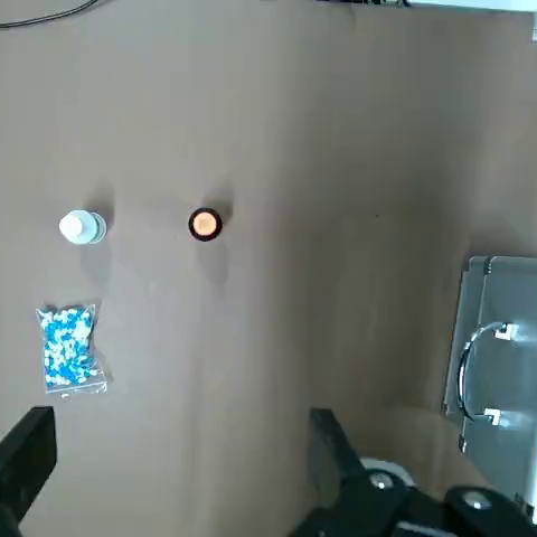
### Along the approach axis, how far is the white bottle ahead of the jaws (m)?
Around 0.409 m.

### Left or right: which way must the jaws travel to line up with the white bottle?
Left.

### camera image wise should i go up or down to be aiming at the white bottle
Up.

